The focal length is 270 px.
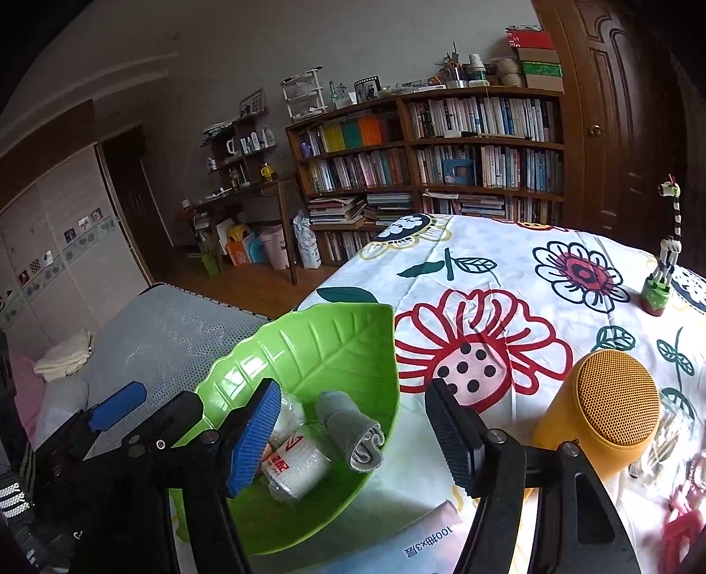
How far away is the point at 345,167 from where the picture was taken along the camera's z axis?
1.521 m

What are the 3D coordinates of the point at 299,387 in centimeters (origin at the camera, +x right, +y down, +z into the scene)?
(-5.1, 7.1, 24.3)

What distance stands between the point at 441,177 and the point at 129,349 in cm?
182.5

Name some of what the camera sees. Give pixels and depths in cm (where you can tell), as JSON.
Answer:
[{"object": "yellow speaker", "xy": [605, 419]}, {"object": "grey sock", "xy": [350, 431], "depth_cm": 15.1}, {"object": "green leaf-shaped bowl", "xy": [308, 348], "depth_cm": 26.5}, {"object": "flowered tablecloth", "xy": [485, 282], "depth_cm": 29.6}, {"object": "bandage roll", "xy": [291, 468], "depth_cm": 14.7}]

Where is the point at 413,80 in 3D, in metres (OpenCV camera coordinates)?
(0.315, -1.240, 1.042)

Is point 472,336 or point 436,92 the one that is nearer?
point 472,336

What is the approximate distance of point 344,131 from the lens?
4.505 ft

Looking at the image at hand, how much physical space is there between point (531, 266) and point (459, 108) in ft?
3.831

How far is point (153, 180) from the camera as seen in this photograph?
10.523ft

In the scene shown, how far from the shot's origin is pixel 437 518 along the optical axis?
9.9 centimetres

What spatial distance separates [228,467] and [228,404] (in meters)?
0.181

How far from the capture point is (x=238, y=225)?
2412 millimetres

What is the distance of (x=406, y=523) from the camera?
0.133 m

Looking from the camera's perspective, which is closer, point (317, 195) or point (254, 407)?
point (254, 407)

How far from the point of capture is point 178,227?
348.3 cm

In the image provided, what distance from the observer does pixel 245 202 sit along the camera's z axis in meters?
2.443

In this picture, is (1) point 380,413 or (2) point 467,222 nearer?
(1) point 380,413

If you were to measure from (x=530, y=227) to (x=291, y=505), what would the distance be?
0.493 meters
